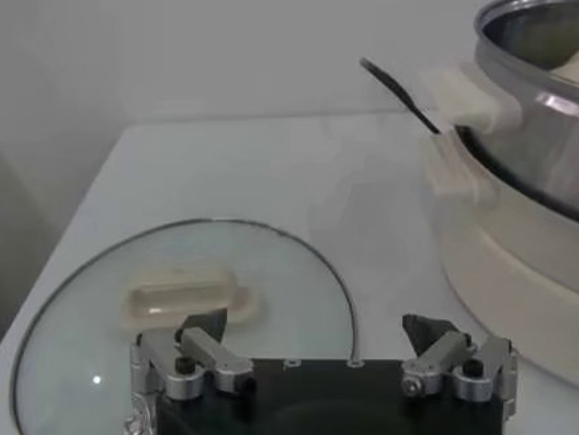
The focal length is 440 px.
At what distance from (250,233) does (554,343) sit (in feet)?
0.936

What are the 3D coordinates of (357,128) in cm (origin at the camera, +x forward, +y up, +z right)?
(63.1, 12.9, 9.9)

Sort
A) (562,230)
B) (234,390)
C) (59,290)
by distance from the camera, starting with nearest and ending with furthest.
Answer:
(234,390) → (562,230) → (59,290)

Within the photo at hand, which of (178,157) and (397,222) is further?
(178,157)

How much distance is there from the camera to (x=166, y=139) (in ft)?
2.067

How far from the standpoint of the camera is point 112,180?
0.553m

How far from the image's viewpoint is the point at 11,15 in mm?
564

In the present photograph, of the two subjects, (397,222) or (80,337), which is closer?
(80,337)

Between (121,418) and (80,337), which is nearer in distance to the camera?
(121,418)

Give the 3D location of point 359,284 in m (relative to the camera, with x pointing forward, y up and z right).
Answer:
(0.408, -0.062, 0.065)

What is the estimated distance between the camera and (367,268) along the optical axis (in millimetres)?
423

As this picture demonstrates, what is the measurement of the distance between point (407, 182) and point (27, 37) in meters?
0.535

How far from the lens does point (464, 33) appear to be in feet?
2.001

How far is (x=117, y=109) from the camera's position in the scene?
0.648 metres

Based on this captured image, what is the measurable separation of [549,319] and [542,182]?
0.338 feet

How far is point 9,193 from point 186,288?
54.8 cm

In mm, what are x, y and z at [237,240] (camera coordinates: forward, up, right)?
(454, -23, -54)

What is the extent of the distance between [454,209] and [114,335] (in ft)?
0.975

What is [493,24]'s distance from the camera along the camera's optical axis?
0.336 m

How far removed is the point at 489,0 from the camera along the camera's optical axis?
0.583m

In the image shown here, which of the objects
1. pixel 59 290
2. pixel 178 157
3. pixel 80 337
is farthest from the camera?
pixel 178 157

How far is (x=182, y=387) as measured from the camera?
0.477ft

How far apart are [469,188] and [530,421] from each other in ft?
0.551
